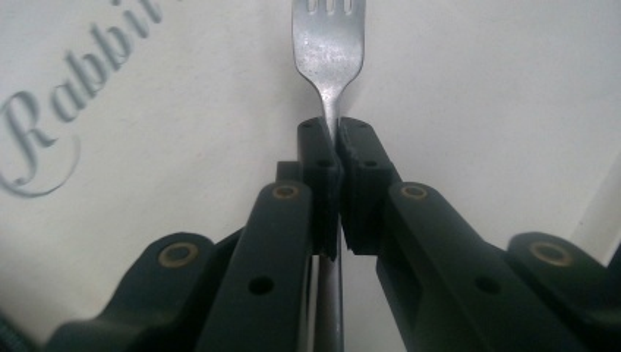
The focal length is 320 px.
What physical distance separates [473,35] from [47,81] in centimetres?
17.4

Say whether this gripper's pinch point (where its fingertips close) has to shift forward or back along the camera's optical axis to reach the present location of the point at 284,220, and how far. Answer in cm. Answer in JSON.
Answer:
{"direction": "back", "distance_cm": 3.6}

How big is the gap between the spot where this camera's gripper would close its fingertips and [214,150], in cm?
4.5

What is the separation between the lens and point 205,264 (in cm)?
6.2

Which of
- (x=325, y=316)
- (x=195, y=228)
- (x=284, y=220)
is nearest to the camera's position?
(x=284, y=220)

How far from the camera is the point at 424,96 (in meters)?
0.14

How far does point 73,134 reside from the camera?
0.12 meters

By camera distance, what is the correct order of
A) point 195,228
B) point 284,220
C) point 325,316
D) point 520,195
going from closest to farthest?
point 284,220 → point 325,316 → point 195,228 → point 520,195

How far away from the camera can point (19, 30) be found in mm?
112

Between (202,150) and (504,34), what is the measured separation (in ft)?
0.48

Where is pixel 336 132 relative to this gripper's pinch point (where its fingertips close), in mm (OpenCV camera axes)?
(5, -11, 8)

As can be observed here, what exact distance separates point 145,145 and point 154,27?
4.5 centimetres

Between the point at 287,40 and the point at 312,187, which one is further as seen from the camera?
the point at 287,40

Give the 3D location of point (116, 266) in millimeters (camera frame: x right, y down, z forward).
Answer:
(-71, 33, 116)

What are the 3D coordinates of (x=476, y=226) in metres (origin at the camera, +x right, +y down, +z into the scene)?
(0.074, 0.022, 0.141)

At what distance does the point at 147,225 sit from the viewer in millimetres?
118

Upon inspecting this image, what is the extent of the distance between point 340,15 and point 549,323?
0.349ft

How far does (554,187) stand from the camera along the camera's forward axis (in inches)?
5.87

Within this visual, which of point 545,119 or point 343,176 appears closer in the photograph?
point 343,176

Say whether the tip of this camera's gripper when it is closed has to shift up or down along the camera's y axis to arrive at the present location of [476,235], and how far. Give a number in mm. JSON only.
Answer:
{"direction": "down", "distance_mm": 17}

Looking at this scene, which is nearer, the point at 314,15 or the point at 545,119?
the point at 314,15

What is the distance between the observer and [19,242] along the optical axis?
11.1cm

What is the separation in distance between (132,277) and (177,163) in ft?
0.23

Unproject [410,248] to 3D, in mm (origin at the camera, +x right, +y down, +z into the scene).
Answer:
(21, 15, 68)

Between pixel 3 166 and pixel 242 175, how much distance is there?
3.23 inches

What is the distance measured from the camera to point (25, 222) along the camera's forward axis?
0.365ft

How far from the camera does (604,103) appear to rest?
0.512 feet
